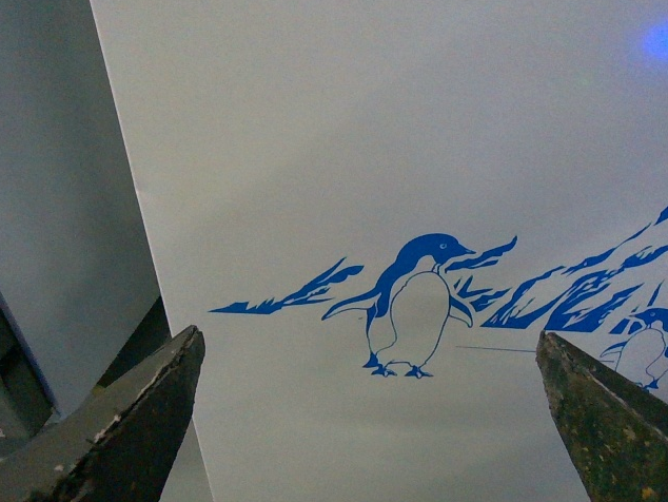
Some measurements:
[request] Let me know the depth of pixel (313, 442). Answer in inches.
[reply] The depth is 14.3 in.
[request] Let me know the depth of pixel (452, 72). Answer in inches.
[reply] The depth is 8.6 in.
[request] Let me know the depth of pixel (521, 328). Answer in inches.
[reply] The depth is 11.6 in.
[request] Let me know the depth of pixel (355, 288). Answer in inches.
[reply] The depth is 11.2 in.
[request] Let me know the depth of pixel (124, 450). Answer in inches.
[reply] The depth is 2.7 in.
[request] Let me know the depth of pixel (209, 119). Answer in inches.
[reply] The depth is 9.3 in.
